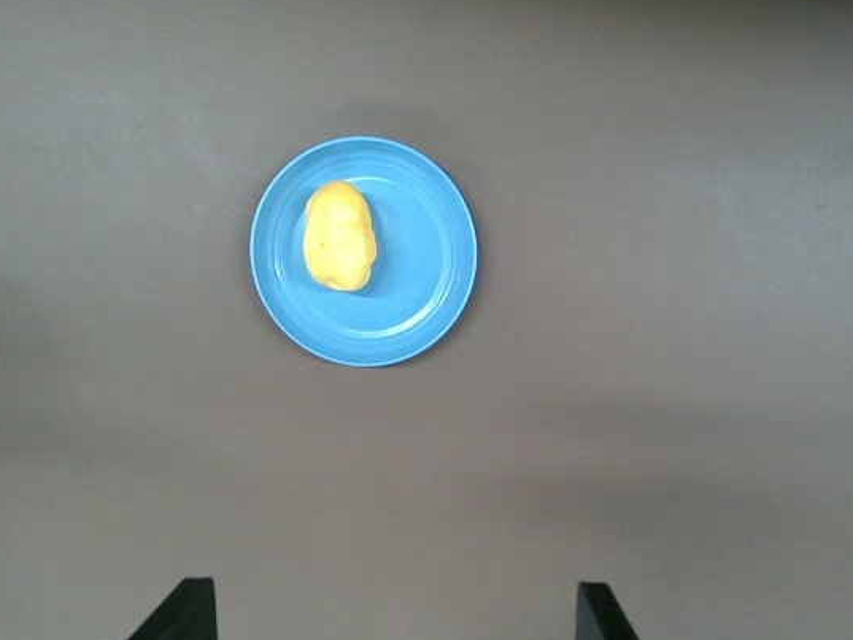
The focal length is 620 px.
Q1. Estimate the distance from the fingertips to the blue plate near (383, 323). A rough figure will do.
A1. 42 centimeters

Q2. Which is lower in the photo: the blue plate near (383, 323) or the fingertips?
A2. the fingertips

